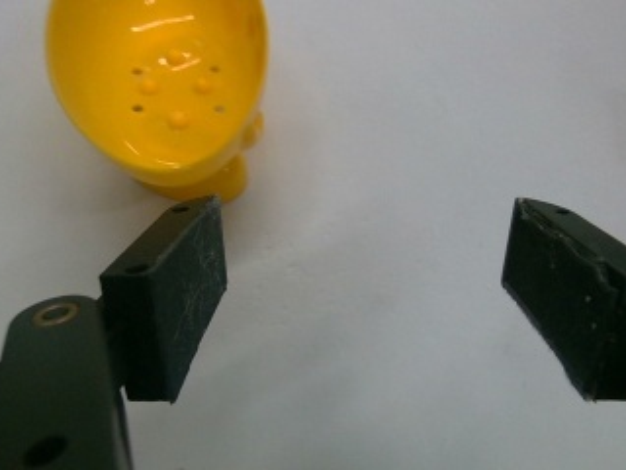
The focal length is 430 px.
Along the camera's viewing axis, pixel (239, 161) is 0.176 m out.
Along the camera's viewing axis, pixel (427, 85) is 0.242 m out.
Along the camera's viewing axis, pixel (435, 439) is 0.155 m out.
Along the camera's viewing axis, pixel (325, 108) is 0.222 m out.
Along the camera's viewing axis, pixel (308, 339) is 0.166 m out.
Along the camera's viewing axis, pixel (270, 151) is 0.205 m out.
